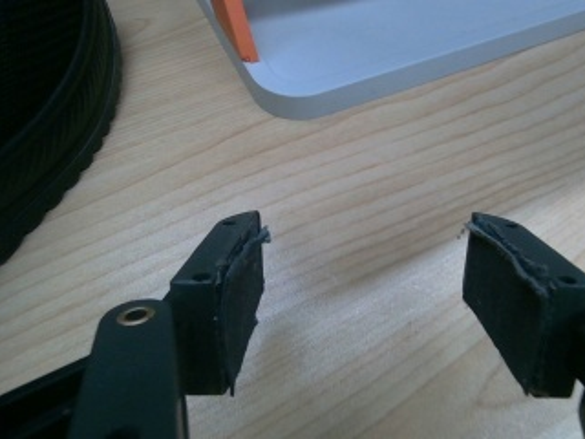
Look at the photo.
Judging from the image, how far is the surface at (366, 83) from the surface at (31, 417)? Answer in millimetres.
217 mm

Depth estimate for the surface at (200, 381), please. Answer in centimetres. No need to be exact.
8 cm

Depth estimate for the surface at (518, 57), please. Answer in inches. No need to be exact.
10 in

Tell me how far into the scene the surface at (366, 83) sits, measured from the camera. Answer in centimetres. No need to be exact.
23 cm

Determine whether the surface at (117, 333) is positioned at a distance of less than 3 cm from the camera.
no

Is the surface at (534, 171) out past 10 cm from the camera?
yes

